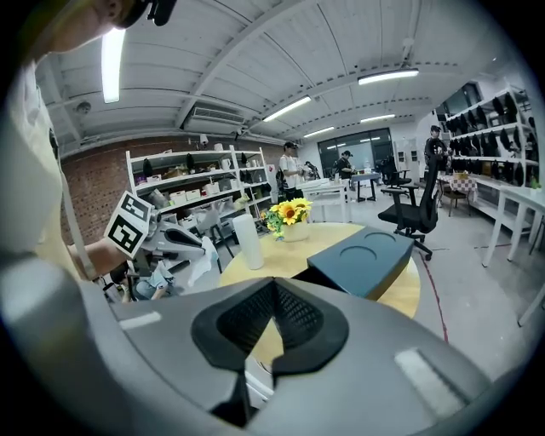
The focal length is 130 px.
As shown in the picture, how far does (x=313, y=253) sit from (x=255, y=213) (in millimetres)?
2919

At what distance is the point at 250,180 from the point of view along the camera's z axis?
3211 mm

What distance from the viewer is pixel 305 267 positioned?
0.353 metres

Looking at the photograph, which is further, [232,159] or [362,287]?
[232,159]

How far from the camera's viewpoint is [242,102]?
2342 mm

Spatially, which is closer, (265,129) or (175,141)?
(175,141)

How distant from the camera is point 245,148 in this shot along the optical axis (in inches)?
139.01

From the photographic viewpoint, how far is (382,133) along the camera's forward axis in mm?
3694

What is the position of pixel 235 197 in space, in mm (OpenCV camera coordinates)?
(-912, -404, 2882)

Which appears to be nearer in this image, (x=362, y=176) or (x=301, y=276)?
(x=301, y=276)

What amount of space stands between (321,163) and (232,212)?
432.4cm

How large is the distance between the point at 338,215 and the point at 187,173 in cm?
305.8

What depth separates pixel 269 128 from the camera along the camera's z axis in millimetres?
3921

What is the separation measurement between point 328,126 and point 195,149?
4.693 m

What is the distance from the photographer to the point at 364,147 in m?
4.264

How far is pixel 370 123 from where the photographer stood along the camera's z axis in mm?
3821

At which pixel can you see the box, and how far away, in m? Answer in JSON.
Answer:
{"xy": [369, 255], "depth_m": 0.238}

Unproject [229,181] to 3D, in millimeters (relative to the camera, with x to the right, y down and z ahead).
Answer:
(-987, -713, 2661)
